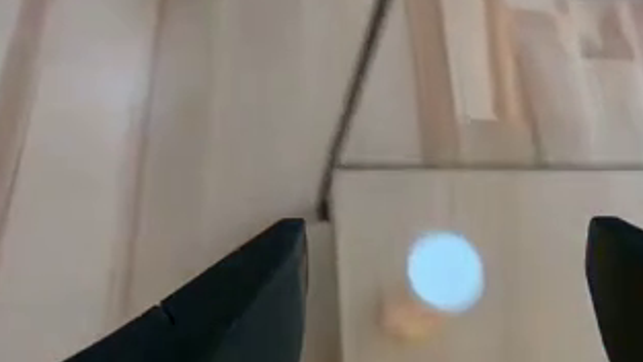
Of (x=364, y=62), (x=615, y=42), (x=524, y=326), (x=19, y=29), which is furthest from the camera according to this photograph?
(x=615, y=42)

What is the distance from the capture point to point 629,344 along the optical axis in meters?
0.087

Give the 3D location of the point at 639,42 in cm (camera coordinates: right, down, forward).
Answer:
(21.5, -9.4, 41.9)

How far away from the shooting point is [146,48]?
37.5 centimetres

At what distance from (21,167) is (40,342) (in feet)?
0.283

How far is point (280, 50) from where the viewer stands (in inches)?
15.11

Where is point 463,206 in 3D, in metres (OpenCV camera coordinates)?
(0.066, 0.012, 0.300)

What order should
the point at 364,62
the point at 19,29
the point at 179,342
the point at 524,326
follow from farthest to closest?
the point at 19,29
the point at 524,326
the point at 364,62
the point at 179,342

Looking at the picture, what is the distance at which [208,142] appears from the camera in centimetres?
35.4

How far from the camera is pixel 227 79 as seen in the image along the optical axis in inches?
14.63

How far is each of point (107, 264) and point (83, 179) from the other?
0.046m

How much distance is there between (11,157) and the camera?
0.340 meters

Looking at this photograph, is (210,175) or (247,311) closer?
(247,311)

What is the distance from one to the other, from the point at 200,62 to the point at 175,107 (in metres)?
0.032

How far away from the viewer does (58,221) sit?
12.94 inches

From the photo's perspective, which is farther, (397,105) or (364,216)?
(397,105)

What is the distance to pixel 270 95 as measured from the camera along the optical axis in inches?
14.57

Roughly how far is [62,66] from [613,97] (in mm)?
321

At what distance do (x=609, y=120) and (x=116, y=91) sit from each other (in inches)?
11.24

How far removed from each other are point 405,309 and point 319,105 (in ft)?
0.471

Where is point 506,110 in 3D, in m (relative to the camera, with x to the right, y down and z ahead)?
(0.111, -0.042, 0.383)

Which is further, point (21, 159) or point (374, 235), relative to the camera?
point (21, 159)

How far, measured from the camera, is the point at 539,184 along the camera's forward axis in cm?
30.8
